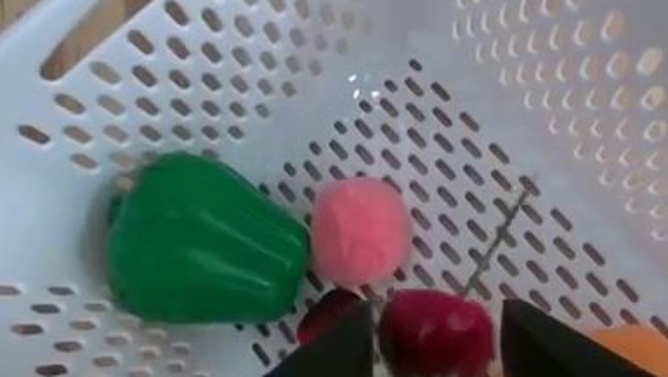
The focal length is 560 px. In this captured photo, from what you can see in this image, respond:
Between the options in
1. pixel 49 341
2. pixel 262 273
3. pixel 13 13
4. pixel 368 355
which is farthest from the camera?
pixel 13 13

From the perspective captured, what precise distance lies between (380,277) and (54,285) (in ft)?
0.28

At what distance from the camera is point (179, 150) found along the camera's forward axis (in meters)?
0.17

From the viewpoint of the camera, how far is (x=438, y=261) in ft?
0.57

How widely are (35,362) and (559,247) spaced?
14.1cm

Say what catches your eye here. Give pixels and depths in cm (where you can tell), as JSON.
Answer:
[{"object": "green toy pepper", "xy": [198, 240], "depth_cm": 15.2}, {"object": "dark-red ball", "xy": [436, 336]}, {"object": "pink ball", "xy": [358, 228], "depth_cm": 15.8}]

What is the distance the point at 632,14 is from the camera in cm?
11.1

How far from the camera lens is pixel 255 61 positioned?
0.547ft

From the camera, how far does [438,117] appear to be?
18.4cm

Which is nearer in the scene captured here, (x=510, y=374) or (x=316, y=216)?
(x=510, y=374)

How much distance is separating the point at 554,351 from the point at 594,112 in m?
0.09

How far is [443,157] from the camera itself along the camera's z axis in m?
0.18

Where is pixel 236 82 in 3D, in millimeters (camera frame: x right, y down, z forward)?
(-28, -31, 173)

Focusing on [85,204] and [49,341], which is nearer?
[49,341]

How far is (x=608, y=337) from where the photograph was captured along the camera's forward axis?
0.463 ft

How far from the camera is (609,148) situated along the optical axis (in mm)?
145

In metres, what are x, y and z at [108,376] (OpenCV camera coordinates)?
(-0.054, 0.045, 0.137)

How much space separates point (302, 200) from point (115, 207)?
5.6cm
